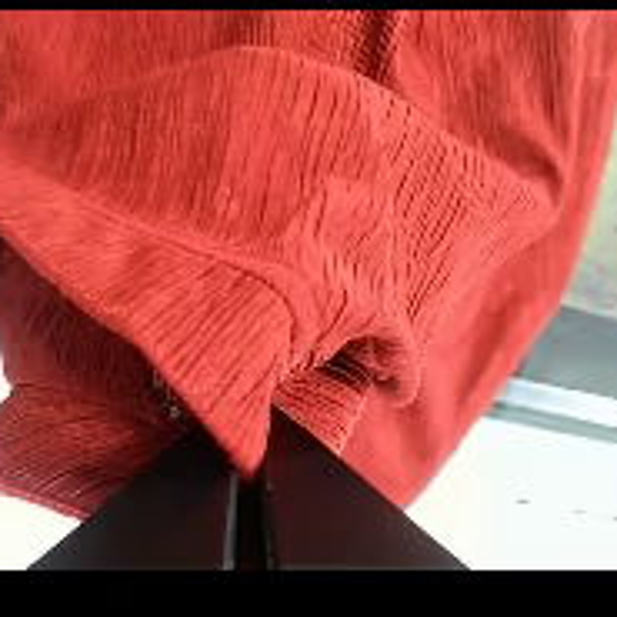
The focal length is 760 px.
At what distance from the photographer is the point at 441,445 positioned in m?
0.389

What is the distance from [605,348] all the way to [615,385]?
0.077 feet

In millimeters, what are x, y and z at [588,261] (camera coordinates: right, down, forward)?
(139, -23, 397)

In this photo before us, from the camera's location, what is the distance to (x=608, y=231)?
392 millimetres

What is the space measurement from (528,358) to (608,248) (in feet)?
0.219

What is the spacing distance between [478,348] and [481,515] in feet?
0.319

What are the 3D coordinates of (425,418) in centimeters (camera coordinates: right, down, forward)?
(5.8, 5.5, 38.5)

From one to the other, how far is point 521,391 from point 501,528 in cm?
7.7

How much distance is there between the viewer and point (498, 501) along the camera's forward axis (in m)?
0.421

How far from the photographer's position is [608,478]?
440 mm

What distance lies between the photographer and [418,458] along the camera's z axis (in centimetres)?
38.9

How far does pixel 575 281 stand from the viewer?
1.313 feet

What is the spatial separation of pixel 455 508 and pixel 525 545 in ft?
0.161

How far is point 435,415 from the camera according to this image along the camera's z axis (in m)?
0.386

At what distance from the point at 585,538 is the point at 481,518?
6.6 cm

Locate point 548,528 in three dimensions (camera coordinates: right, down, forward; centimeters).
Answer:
(13.2, 12.2, 43.3)

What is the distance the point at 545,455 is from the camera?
0.425 meters

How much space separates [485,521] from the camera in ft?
1.380
